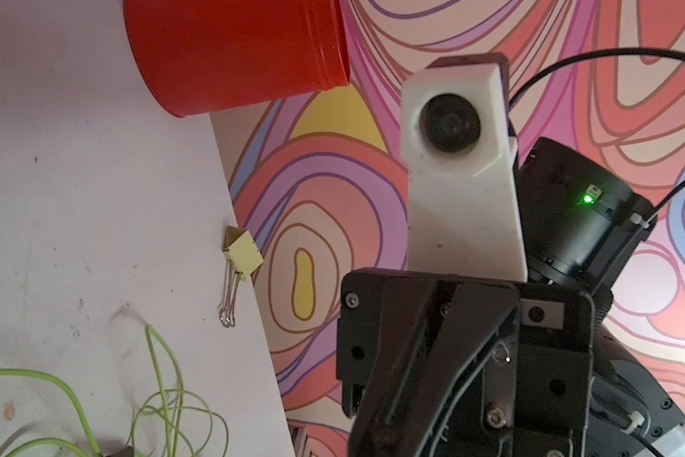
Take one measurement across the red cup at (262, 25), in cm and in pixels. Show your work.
Physical size ≈ 15.7 cm
Opposite edges: (133, 53), (339, 9)
Size in pixels = √((339 - 133)² + (53 - 9)²) = 211 px
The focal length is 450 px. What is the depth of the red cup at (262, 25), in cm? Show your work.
Distance from the camera = focal length · physical size / size in pixels = 450 · 15.7 / 211 = 33.5 cm
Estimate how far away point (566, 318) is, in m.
0.172
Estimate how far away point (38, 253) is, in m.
0.224
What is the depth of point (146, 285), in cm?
31.2
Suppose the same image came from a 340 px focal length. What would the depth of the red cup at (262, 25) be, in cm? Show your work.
Distance from the camera = focal length · physical size / size in pixels = 340 · 15.7 / 211 = 25.3 cm
